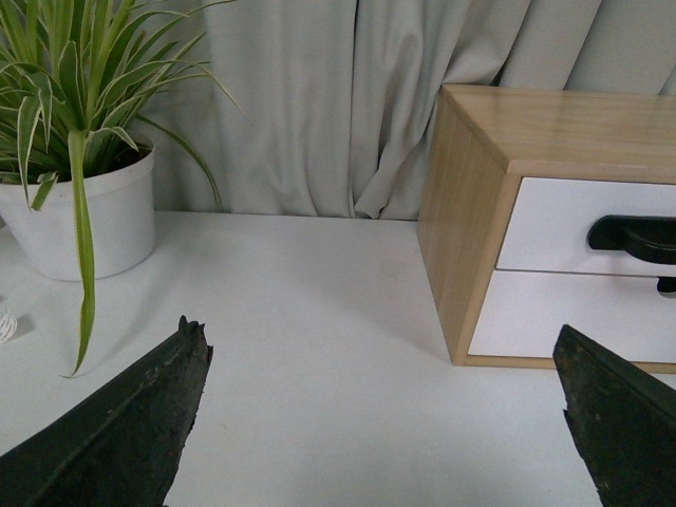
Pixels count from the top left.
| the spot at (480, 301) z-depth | 36 cm |
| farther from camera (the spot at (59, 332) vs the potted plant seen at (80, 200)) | The spot at (59, 332) |
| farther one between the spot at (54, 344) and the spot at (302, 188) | The spot at (302, 188) |
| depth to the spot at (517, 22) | 47 cm |
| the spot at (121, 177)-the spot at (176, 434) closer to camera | The spot at (176, 434) |
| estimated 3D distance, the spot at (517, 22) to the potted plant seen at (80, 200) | 49 cm |
